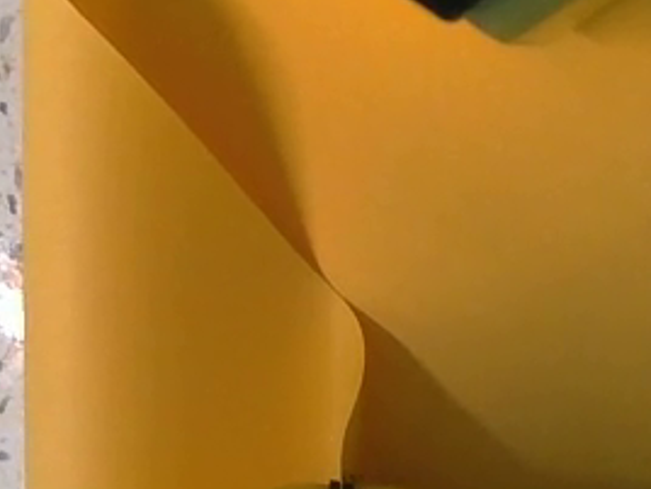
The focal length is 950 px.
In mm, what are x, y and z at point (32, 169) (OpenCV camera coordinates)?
(-33, -8, 106)

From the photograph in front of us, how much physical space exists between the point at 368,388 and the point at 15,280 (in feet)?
0.14

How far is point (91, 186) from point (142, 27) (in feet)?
0.06

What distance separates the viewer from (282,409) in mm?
101

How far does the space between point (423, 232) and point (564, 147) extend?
0.02 m

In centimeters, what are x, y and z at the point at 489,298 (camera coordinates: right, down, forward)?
(1.6, 0.5, 9.5)

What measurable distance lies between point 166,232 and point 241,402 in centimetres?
1.9

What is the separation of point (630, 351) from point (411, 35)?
3.8cm

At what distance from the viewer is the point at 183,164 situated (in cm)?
10.1

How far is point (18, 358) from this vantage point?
111 millimetres

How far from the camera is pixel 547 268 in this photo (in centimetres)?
9.4

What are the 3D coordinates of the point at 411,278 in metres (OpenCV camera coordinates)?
(0.009, 0.003, 0.097)

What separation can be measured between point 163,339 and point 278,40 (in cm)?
3.4

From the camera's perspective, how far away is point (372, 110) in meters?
0.10

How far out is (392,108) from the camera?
0.10m

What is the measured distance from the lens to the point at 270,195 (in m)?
0.10

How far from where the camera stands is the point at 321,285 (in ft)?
0.33

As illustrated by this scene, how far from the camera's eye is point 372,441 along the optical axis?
3.90 inches
